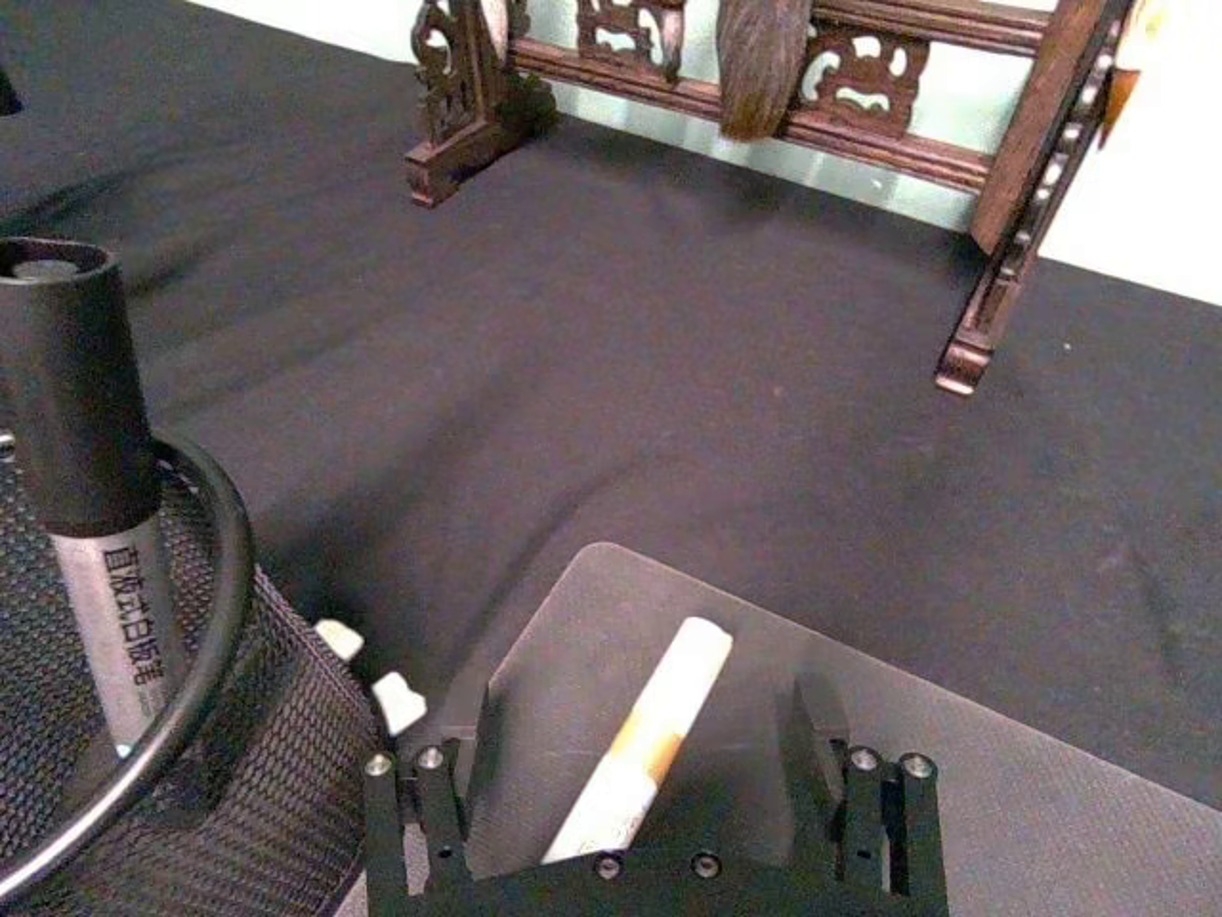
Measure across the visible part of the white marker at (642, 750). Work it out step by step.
Actual span: about 1.5 cm
Edge pixels: (616, 735), (668, 766)
Apparent span = sqrt((668 - 616)^2 + (766 - 735)^2) = 61 px
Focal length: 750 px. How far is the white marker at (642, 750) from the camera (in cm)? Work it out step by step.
Depth = focal length * actual span / apparent span = 750 * 1.5 / 61 = 18.4 cm
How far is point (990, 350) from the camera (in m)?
0.26
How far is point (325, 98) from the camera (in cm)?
43.4
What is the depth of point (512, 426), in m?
0.27
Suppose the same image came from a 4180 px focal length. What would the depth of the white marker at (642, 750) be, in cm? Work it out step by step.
Depth = focal length * actual span / apparent span = 4180 * 1.5 / 61 = 102.8 cm
